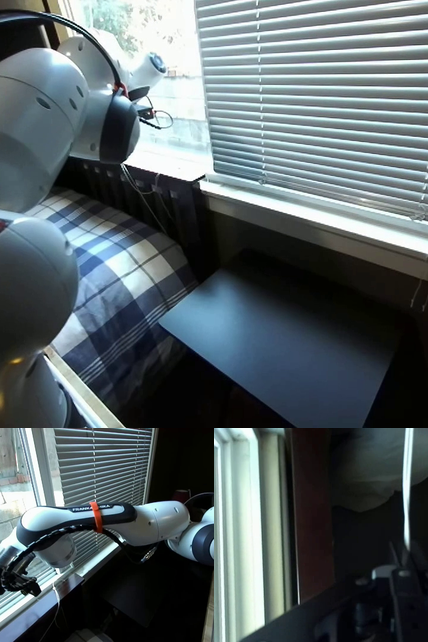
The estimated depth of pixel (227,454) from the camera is fifty-five centimetres.
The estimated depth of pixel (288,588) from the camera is fifty-four centimetres.
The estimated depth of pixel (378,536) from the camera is one hundred forty centimetres.
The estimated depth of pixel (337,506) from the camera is one hundred forty centimetres.
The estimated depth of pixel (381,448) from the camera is ninety-five centimetres.
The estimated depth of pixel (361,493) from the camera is one hundred twenty-nine centimetres.
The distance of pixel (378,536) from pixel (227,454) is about ninety-seven centimetres.
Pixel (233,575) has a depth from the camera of fifty-three centimetres.
